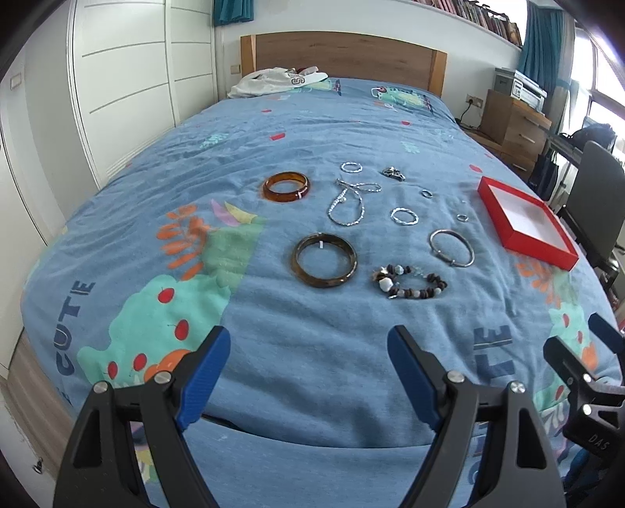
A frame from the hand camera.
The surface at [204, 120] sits 77cm from the camera.
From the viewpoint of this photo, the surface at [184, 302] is 24cm away.
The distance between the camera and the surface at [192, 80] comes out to 119cm.
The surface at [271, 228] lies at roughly 31cm from the camera.
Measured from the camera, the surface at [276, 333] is 21cm away.
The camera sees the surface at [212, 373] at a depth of 9cm.
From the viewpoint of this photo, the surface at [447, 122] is 102cm away.
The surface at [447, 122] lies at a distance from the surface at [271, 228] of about 133cm.
